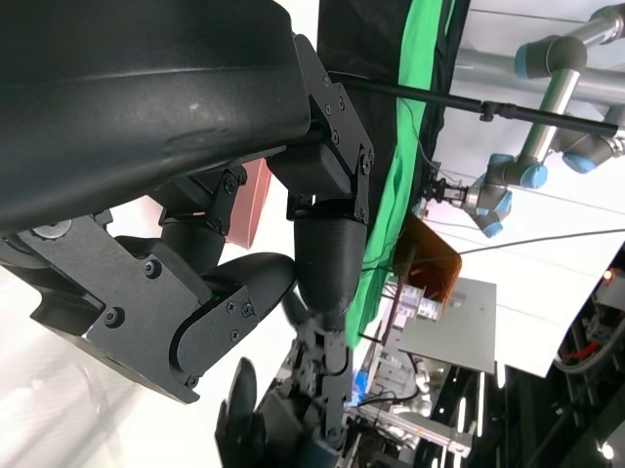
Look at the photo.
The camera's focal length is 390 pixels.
From the camera's point of view, is the spot at pixel 445,148 or the spot at pixel 461,22 farther away? Format: JSON
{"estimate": "spot at pixel 445,148"}
Any idea how far the spot at pixel 171,419 is from the spot at pixel 445,148 in feet? Format: JSON
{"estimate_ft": 6.2}
Of the spot at pixel 171,419 and the spot at pixel 400,390, which lies nearer to the camera? Format: JSON
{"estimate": "spot at pixel 171,419"}
